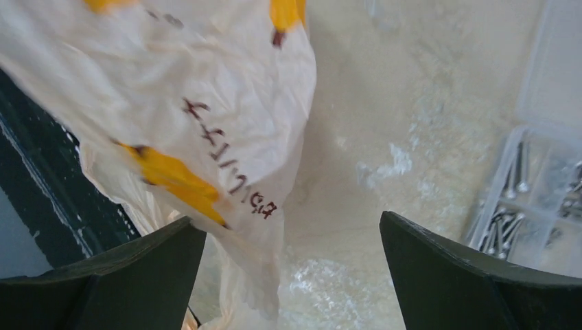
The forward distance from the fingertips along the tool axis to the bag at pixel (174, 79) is 1.4 centimetres.
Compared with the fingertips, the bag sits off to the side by 4.2 centimetres left.
